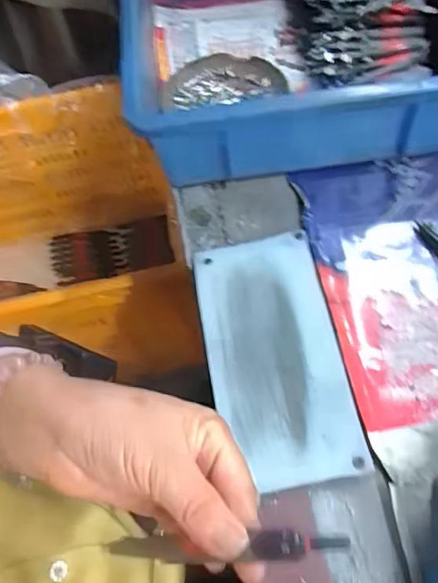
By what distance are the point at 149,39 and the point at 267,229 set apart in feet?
0.874

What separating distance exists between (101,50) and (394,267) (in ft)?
3.737

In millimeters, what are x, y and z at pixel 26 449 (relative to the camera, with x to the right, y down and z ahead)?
(-94, 79, 243)

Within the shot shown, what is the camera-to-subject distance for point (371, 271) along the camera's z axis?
375 mm

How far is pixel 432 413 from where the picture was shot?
31.0 cm

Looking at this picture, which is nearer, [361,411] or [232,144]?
[361,411]

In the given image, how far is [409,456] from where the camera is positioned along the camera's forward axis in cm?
29.5

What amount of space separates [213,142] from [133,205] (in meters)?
0.553

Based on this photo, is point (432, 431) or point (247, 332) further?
point (247, 332)

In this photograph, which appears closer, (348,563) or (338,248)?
(348,563)

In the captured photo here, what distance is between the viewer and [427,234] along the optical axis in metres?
0.389

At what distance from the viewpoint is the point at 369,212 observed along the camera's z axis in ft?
1.357

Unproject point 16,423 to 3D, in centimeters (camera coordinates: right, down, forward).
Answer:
(-9.7, 6.6, 24.3)

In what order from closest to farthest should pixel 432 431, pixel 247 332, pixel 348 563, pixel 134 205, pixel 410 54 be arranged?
pixel 348 563, pixel 432 431, pixel 247 332, pixel 410 54, pixel 134 205

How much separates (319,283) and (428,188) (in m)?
0.144

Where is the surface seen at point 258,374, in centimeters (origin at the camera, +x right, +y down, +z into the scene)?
(2.9, 5.9, 33.0)

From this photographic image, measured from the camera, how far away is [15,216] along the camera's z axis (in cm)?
93.1

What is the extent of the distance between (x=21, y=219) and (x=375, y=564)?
85.5 cm

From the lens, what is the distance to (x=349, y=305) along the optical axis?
0.366 metres

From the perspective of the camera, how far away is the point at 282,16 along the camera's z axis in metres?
0.559

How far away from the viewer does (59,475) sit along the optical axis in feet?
0.775

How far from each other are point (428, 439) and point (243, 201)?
0.819 ft

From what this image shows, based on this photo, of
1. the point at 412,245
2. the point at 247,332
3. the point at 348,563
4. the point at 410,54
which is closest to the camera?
the point at 348,563
